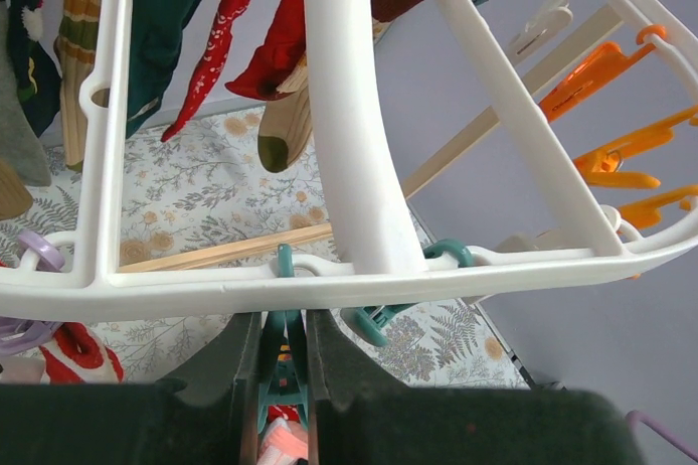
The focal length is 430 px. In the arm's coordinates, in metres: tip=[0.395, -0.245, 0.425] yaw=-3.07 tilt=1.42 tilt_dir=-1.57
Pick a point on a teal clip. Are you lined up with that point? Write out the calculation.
Teal clip: at (366, 319)
Going straight down, the gripper lands at: (286, 300)
Error right in the picture: about 0.015 m
Error up in the picture: about -0.013 m
Picture right, in the arm's axes = (cos(yaw), sin(yaw)) = (cos(-3.07), sin(-3.07)) = (-0.997, -0.072)
Picture up, in the arm's axes = (-sin(yaw), cos(yaw)) = (0.072, -0.997)
Move = error right * picture right + error up * picture up = 0.015 * (-0.997, -0.072) + (-0.013) * (0.072, -0.997) = (-0.016, 0.012) m
Goal = tip + move = (0.395, -0.245) + (-0.016, 0.012) = (0.379, -0.233) m
Length of the move = sqrt((-0.016)^2 + 0.012^2) = 0.02000 m
Lined up (within 0.02 m)? 0.02000 >= 0.02, so no
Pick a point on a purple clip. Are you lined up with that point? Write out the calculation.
Purple clip: at (1, 336)
Going straight down, the gripper lands at: (286, 300)
Error right in the picture: about -0.083 m
Error up in the picture: about -0.019 m
Picture right, in the arm's axes = (cos(yaw), sin(yaw)) = (cos(-3.07), sin(-3.07)) = (-0.997, -0.072)
Picture up, in the arm's axes = (-sin(yaw), cos(yaw)) = (0.072, -0.997)
Move = error right * picture right + error up * picture up = -0.083 * (-0.997, -0.072) + (-0.019) * (0.072, -0.997) = (0.081, 0.025) m
Goal = tip + move = (0.395, -0.245) + (0.081, 0.025) = (0.476, -0.220) m
Length of the move = sqrt(0.081^2 + 0.025^2) = 0.085 m
Lined up (within 0.02 m)? 0.085 >= 0.02, so no
